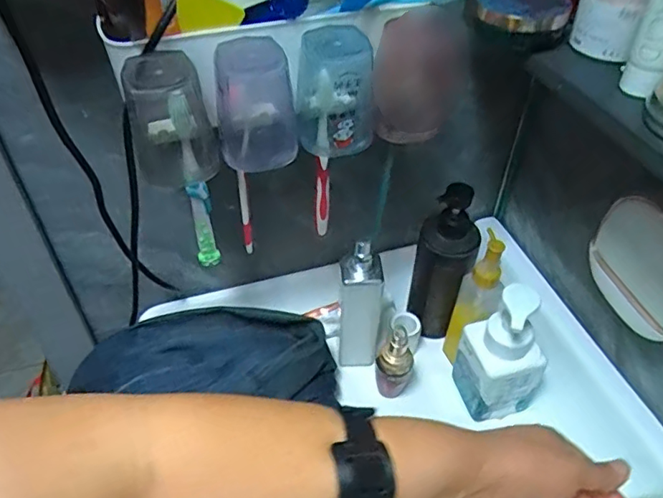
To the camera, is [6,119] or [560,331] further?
[560,331]

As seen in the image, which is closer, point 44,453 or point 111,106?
point 44,453

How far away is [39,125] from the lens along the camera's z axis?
0.491 metres

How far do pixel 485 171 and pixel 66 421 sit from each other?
0.574 m

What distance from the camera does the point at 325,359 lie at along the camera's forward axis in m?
0.581

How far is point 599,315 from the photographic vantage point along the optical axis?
601 millimetres

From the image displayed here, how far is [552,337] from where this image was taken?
2.449 feet

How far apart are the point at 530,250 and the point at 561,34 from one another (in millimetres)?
317

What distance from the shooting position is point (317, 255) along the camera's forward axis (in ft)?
2.316

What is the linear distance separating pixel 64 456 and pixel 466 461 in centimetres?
22.9

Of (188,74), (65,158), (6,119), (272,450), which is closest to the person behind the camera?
(272,450)

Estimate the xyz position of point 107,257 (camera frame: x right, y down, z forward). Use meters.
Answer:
(-0.251, 0.010, 0.617)

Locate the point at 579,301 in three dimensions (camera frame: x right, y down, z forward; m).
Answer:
(0.283, 0.060, 0.627)

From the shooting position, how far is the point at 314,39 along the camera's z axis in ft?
1.376

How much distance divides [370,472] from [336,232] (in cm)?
41.5

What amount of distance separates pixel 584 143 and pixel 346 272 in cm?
29.9

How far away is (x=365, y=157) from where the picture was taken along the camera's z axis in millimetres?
632

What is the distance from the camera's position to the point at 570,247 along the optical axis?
0.636 m

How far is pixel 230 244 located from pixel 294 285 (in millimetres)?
104

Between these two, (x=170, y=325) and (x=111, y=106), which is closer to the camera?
(x=111, y=106)

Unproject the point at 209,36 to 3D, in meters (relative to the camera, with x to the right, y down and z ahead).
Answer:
(-0.088, -0.154, 0.399)

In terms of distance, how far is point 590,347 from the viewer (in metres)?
0.728

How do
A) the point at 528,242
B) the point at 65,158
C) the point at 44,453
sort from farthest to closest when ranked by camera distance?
the point at 528,242 → the point at 65,158 → the point at 44,453
